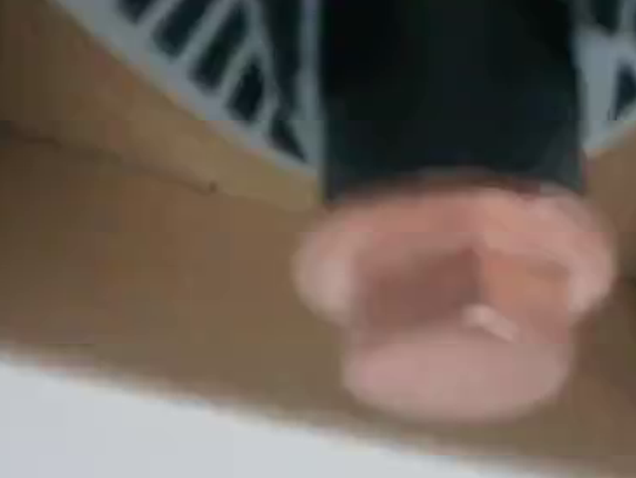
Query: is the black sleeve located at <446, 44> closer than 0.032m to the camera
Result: no
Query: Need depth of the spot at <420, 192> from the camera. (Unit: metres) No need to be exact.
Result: 0.06
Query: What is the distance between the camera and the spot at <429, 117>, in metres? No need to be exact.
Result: 0.07
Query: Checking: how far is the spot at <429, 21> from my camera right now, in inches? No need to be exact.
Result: 3
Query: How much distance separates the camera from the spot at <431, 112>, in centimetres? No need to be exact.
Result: 7
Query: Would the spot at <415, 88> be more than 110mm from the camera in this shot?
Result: no
